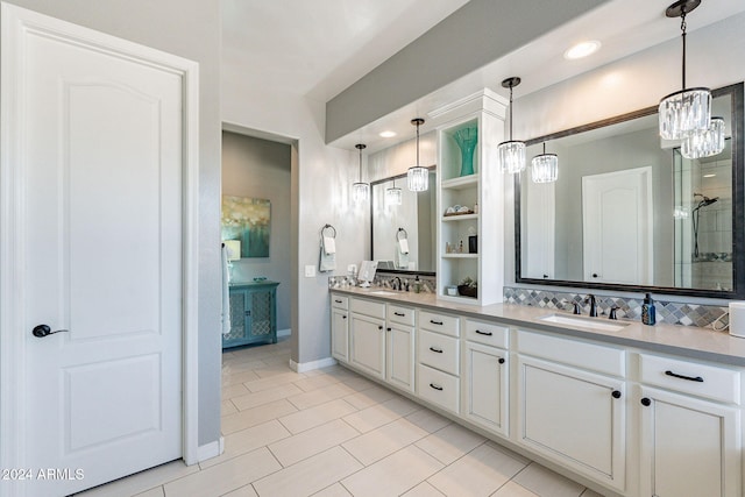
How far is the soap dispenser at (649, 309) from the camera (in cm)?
190.2
